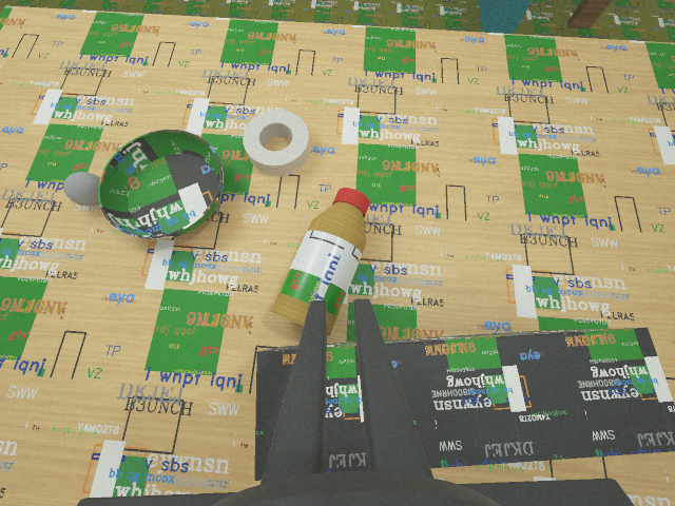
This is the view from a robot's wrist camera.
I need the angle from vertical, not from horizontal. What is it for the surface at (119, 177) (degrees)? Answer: around 27 deg
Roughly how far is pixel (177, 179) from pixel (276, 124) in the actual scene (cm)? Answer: around 11 cm
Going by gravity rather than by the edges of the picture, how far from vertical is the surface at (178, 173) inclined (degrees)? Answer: around 90 deg
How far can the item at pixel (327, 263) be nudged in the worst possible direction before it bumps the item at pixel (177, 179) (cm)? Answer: around 8 cm
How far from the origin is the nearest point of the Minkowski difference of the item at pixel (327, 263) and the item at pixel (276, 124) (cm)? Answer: around 5 cm
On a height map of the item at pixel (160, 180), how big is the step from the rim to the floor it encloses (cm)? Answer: around 2 cm
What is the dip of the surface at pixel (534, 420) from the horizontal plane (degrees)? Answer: around 0 deg
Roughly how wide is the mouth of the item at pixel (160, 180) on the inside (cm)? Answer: around 10 cm
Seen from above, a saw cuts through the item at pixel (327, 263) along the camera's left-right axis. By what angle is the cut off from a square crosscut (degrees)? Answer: around 22 deg
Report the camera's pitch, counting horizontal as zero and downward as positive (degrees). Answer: around 74 deg
